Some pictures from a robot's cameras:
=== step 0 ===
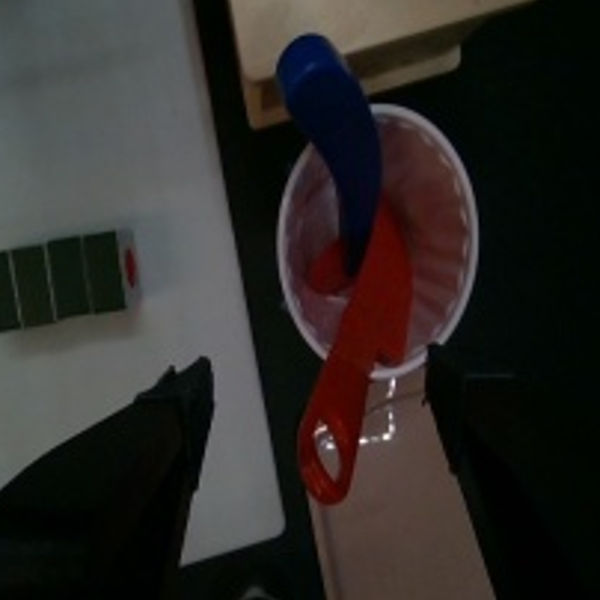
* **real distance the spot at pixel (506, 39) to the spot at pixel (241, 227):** 0.220 m.
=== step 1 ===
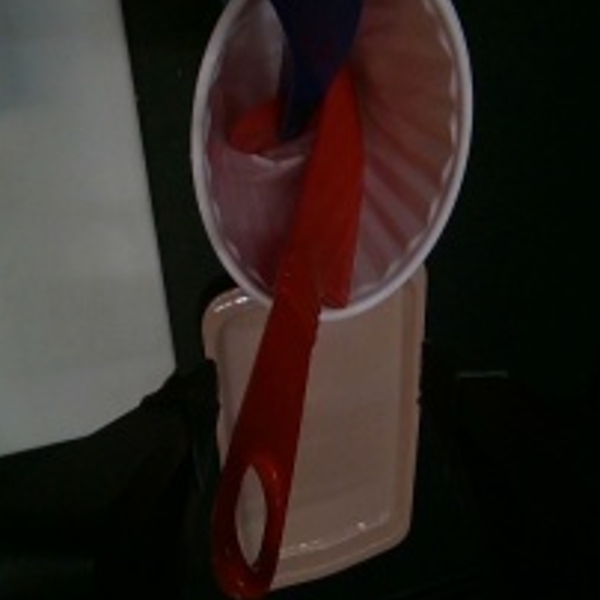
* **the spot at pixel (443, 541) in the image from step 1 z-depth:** 0.458 m.
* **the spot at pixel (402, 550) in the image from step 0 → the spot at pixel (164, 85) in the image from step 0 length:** 0.321 m.
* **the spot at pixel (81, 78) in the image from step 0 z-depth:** 0.324 m.
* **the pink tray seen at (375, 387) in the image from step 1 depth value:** 0.360 m.
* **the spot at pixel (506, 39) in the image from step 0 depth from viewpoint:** 0.346 m.
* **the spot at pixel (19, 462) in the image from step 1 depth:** 0.306 m.
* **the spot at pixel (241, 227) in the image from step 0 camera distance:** 0.341 m.
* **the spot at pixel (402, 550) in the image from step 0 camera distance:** 0.367 m.
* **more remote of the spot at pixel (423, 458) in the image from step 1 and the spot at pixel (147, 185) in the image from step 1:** The spot at pixel (423, 458) in the image from step 1.
